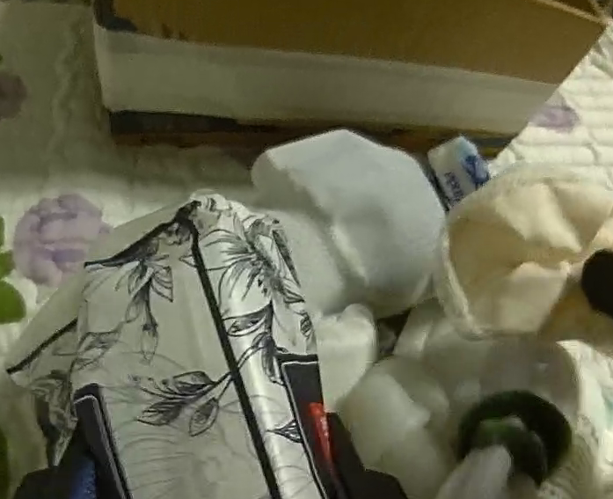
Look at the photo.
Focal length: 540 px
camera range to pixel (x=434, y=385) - 6.6 inches.
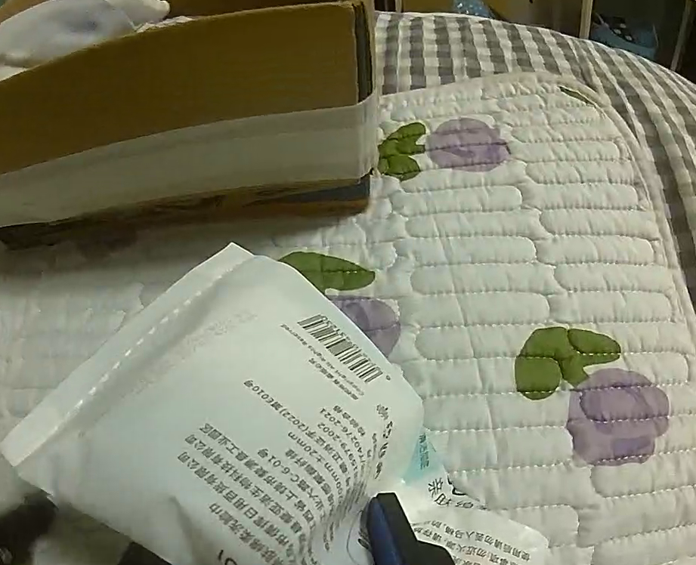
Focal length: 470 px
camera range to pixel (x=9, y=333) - 7.6 inches.
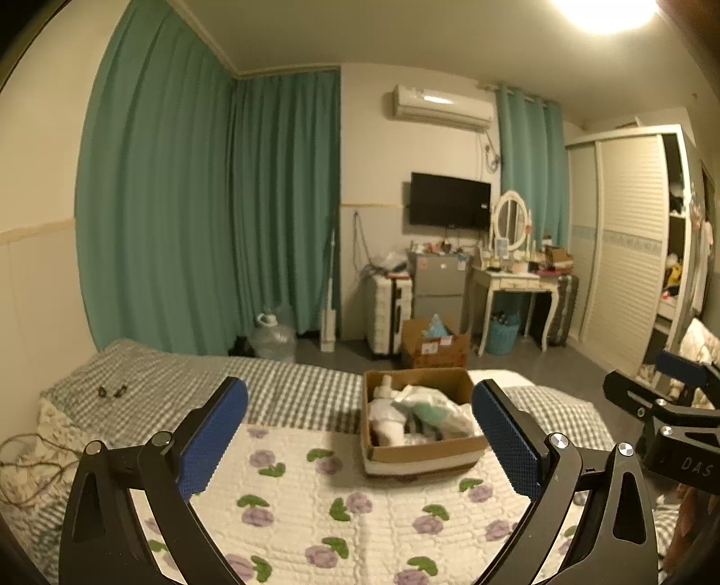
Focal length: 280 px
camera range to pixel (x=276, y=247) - 87.9 inches.
